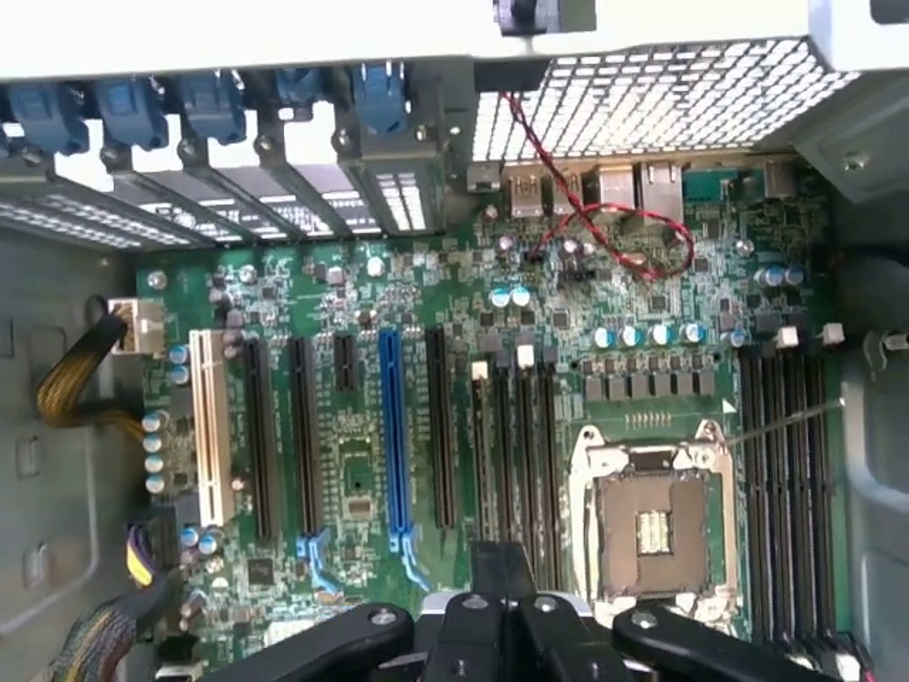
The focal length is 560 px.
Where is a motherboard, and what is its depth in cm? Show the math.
Location: (371, 405)
Edges: (148, 434), (834, 397)
Apparent span = √((834 - 148)² + (434 - 397)²) = 687 px
Actual span ≈ 31.5 cm
Distance from the camera = focal length · actual span / apparent span = 560 · 31.5 / 687 = 25.7 cm
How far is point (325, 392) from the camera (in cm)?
25.7
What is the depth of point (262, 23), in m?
0.104
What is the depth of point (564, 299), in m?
0.256
